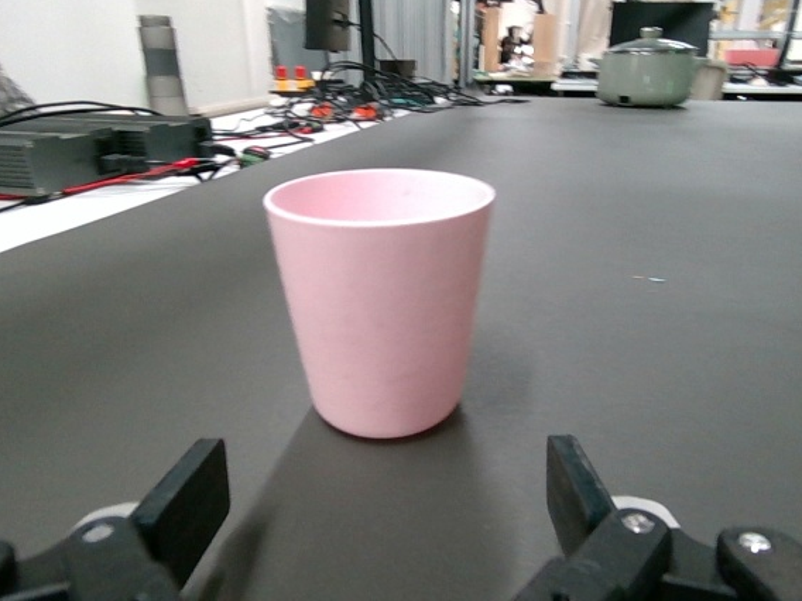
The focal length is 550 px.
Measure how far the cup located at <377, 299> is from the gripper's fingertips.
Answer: It measures 5.3 centimeters.
